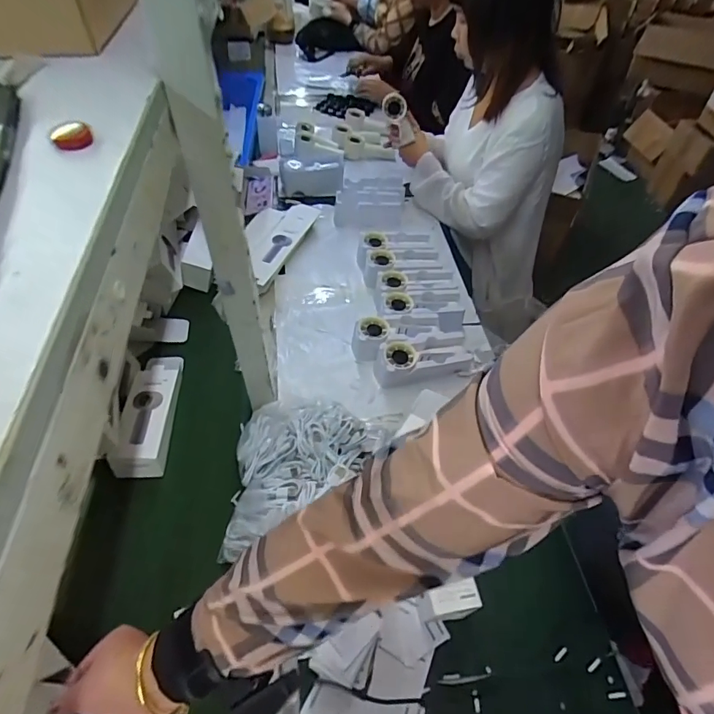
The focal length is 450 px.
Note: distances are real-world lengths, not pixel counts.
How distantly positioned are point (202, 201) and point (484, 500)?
0.40 metres

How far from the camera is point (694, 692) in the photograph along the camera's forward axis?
0.758 ft

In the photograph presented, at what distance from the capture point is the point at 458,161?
3.638 ft

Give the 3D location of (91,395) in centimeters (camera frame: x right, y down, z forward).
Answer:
(-12.9, 1.9, 22.1)

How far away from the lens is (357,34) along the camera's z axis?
6.711ft

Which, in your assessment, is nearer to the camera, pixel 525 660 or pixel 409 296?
pixel 525 660

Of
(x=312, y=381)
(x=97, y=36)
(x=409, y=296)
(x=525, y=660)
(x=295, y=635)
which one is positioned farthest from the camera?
(x=409, y=296)

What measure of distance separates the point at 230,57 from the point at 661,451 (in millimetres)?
1821

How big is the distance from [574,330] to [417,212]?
39.65 inches

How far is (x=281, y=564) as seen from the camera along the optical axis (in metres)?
0.33

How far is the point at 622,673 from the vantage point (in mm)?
558

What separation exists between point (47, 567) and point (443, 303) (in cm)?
78.0

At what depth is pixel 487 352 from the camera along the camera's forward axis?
860 millimetres

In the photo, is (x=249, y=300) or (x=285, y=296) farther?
(x=285, y=296)

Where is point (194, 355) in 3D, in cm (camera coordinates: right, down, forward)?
(-31.4, -0.3, 87.9)

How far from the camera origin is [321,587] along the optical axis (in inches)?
12.49

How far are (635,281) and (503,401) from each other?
0.286 ft

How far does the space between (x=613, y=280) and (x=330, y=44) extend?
7.533 ft

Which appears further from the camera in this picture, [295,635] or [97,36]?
[97,36]

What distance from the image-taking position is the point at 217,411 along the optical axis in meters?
0.84

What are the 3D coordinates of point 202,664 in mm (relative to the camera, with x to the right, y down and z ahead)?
(-120, 238, 351)

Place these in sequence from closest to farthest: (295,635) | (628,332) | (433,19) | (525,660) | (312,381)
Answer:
1. (628,332)
2. (295,635)
3. (525,660)
4. (312,381)
5. (433,19)

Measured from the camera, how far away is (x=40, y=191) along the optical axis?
10.53 inches
